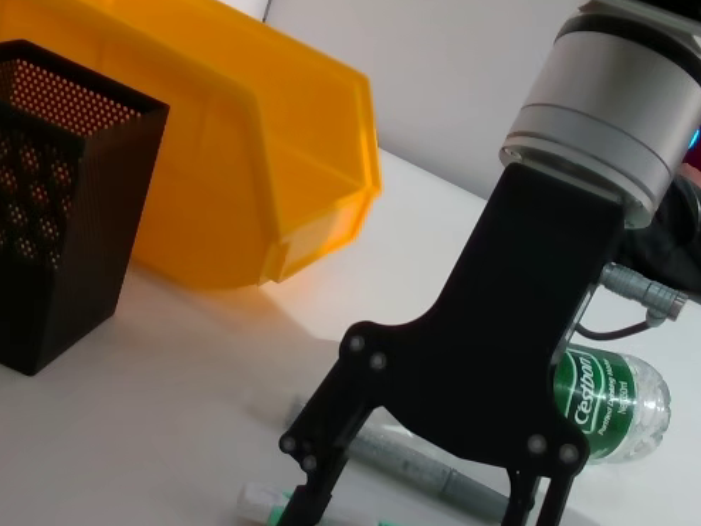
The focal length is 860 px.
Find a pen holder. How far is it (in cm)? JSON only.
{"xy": [36, 194], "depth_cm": 32.1}
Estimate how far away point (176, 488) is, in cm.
33.5
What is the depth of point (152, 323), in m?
0.426
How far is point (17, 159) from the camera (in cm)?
31.6
